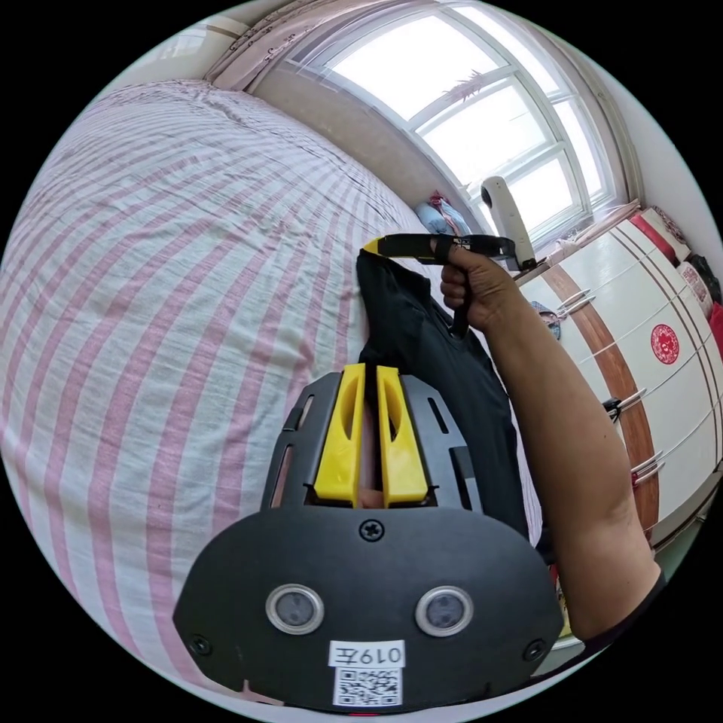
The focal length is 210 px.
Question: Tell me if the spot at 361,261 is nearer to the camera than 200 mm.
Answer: no

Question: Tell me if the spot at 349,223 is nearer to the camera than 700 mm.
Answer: yes

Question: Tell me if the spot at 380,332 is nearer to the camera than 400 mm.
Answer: yes

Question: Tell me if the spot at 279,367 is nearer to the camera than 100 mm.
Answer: no

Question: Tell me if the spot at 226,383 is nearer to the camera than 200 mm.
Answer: yes

